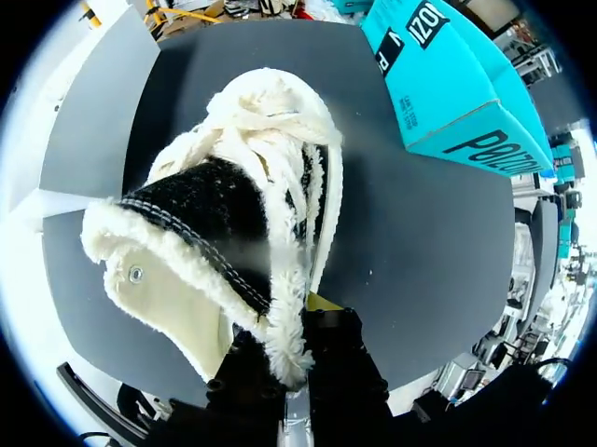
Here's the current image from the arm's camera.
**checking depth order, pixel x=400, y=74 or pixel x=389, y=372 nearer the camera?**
Pixel x=400, y=74.

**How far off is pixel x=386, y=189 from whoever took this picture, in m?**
Approximately 0.221 metres.

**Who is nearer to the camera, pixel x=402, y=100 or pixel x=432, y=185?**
Pixel x=402, y=100.

